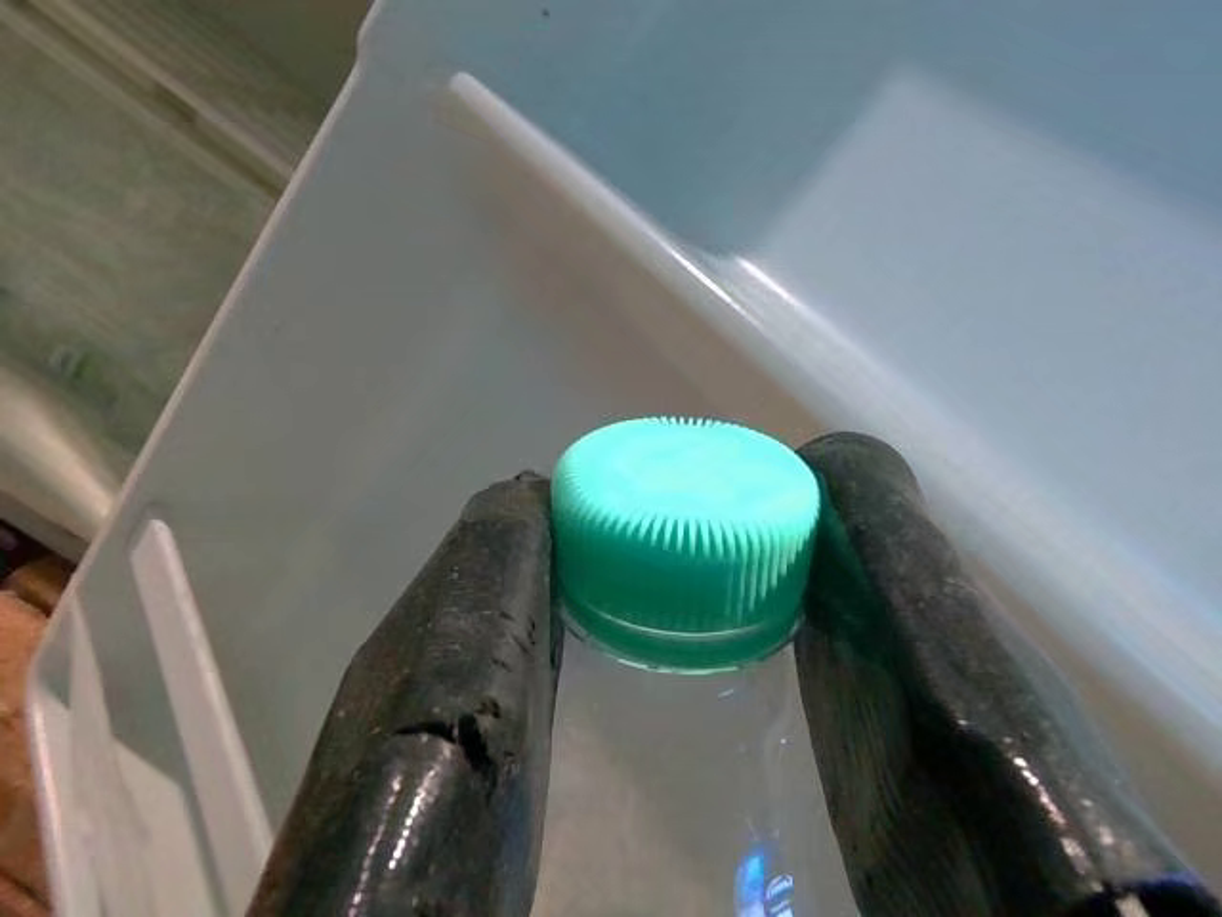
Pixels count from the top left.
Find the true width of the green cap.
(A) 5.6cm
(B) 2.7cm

B

